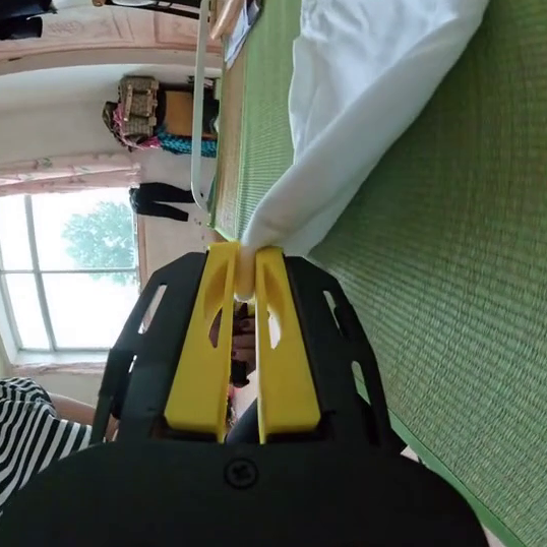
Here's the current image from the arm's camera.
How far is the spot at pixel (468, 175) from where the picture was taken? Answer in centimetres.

Maybe 19.4 cm.

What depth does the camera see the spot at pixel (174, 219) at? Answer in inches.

134.5 in from the camera.

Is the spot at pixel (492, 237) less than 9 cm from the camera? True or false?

false

